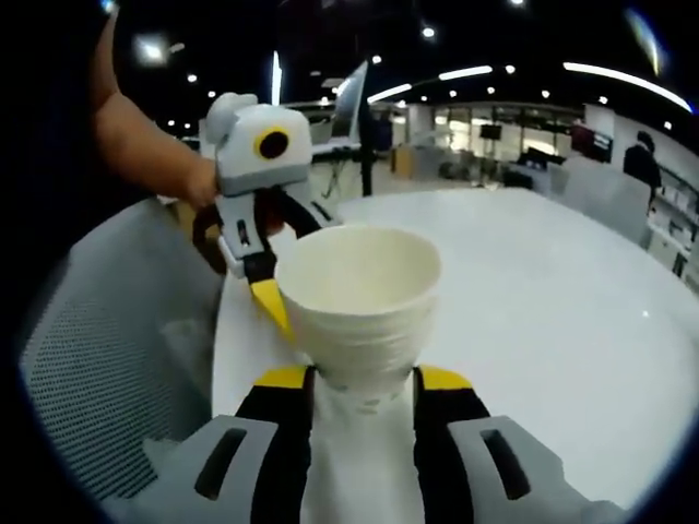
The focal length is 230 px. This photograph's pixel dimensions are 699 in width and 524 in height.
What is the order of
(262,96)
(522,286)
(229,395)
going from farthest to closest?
1. (262,96)
2. (522,286)
3. (229,395)

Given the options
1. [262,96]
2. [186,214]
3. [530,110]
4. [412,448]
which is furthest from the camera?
[262,96]

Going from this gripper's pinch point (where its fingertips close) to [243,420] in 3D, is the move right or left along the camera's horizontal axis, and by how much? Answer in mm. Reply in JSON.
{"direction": "left", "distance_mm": 49}

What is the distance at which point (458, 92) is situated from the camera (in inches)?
153.71

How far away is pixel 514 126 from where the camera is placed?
361.3cm

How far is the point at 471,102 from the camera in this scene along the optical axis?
3.88 m

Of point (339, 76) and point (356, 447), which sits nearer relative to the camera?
point (356, 447)

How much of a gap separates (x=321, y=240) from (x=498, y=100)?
5.91 meters

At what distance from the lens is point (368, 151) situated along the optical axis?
0.70 m

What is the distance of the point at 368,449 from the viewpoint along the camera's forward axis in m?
0.12

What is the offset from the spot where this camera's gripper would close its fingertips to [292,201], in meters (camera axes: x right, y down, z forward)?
(-0.068, -0.108, 0.052)

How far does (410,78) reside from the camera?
12.798 feet

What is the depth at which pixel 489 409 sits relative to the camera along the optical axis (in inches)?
5.03

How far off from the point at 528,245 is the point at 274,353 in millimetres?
452

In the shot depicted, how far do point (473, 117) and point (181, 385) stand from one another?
591.5 cm

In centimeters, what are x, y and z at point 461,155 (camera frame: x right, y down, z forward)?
(225.6, -246.7, 444.8)

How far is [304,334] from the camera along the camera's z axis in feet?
0.26

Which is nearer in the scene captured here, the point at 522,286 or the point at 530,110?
the point at 522,286

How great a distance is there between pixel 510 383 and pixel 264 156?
262 mm

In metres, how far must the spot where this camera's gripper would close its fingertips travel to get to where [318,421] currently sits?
0.07

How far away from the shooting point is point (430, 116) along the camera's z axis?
4505 mm

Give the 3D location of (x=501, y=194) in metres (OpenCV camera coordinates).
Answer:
(0.536, -0.267, 0.736)

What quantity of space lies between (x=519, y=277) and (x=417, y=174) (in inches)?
206.58

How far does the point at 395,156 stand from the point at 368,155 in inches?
187.96

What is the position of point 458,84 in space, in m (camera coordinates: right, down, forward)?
(2.257, -4.207, 3.807)

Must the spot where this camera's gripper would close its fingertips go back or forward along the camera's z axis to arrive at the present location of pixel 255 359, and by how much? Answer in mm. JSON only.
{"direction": "forward", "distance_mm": 52}

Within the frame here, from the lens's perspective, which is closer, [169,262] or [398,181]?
[169,262]
